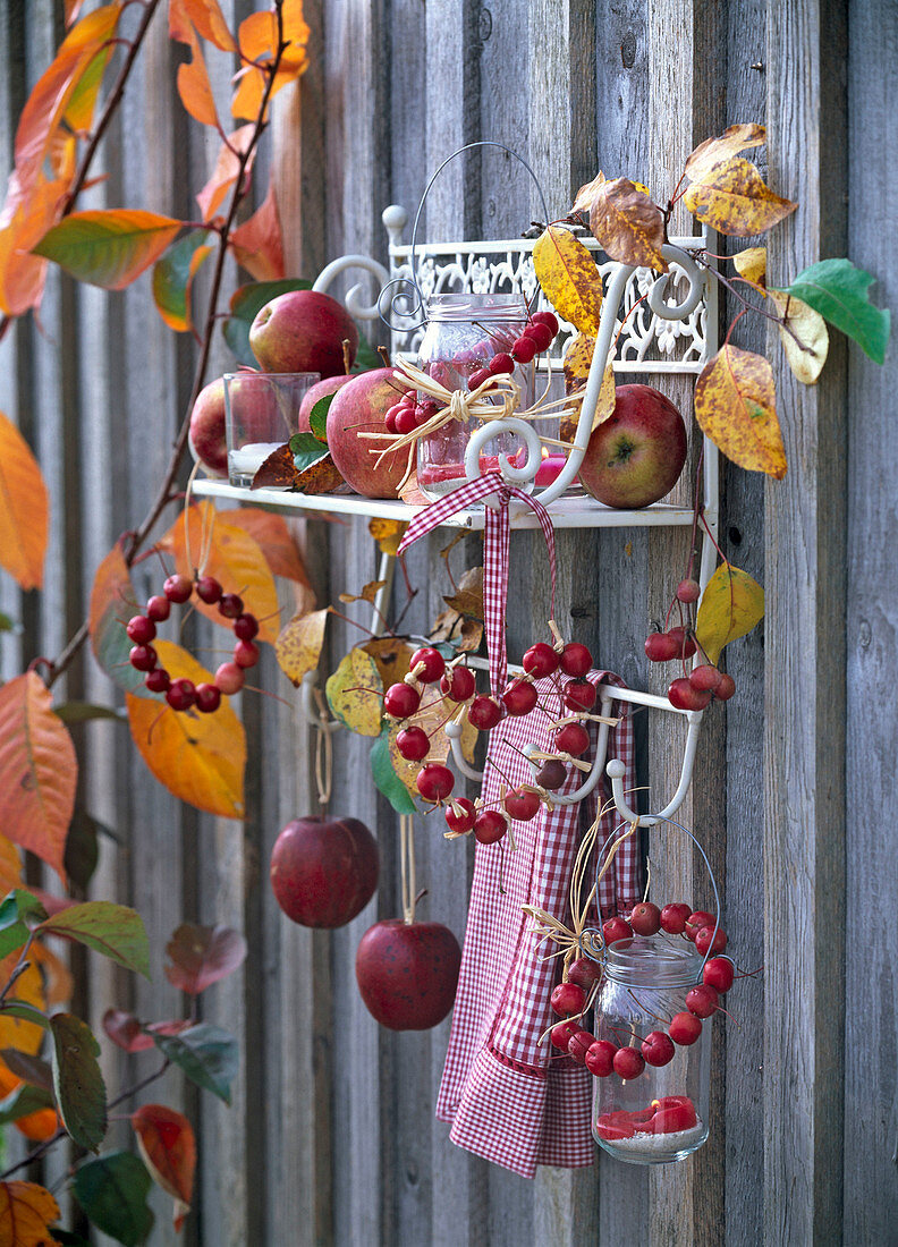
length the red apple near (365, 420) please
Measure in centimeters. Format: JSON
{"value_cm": 7.7}
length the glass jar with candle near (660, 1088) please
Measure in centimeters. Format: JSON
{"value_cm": 13.6}
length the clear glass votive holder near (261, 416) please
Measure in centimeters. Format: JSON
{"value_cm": 8.5}
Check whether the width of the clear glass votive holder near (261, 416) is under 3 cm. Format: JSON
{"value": false}
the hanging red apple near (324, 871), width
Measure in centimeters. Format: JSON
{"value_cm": 8.0}
